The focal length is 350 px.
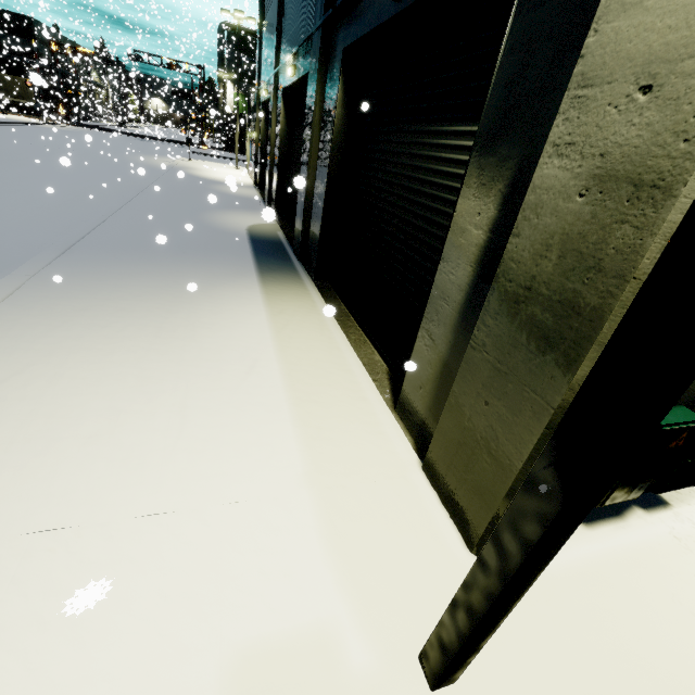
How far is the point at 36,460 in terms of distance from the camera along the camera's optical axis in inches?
117

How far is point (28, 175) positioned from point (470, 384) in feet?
64.8

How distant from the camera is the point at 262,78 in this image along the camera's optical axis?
19172 millimetres

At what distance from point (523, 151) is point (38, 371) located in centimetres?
527

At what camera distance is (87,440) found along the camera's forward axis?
10.6 ft

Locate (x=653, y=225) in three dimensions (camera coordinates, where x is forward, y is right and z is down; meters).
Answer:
(1.66, 1.46, -0.58)

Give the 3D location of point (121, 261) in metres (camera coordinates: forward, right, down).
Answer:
(7.20, -4.69, -1.79)

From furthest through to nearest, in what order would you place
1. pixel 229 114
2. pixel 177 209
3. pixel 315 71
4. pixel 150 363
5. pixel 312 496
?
pixel 229 114
pixel 177 209
pixel 315 71
pixel 150 363
pixel 312 496

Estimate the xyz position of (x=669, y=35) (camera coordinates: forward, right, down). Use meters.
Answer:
(1.59, 1.47, -1.43)

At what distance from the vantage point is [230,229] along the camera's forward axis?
36.3ft

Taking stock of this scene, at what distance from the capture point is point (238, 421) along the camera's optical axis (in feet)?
12.3

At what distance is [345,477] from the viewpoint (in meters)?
3.35

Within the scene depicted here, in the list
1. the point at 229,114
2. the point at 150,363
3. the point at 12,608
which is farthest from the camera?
the point at 229,114

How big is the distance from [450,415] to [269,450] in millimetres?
1789

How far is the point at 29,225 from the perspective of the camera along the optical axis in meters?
9.00

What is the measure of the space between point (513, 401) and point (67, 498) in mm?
3463

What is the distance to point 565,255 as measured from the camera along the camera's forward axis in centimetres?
208

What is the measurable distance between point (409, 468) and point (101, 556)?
2634 millimetres

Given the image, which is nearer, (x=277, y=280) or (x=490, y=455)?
(x=490, y=455)

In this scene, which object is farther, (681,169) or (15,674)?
(15,674)

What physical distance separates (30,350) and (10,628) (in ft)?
10.8

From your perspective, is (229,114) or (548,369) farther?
(229,114)

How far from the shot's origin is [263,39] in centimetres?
1856
